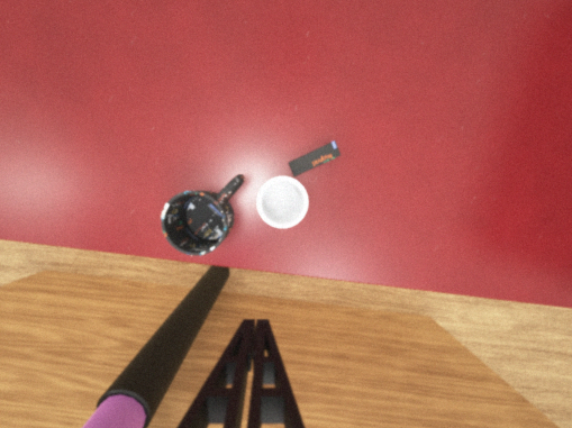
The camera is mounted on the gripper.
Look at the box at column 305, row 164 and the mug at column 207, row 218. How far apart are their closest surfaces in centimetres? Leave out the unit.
6.1
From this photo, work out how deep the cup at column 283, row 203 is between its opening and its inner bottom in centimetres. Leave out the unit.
5.4
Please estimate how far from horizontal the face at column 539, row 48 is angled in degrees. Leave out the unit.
0
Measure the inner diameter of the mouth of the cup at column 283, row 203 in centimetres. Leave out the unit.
5.1
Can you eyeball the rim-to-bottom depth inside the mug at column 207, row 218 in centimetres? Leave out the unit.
6.5
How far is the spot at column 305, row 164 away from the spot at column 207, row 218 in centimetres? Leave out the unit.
15.3
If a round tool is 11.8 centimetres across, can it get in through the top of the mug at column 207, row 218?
no
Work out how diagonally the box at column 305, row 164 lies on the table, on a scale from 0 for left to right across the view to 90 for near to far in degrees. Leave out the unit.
24
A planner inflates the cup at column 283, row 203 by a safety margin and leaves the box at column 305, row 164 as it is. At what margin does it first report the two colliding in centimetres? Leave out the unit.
0.8
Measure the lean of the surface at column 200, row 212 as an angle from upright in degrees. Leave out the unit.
90
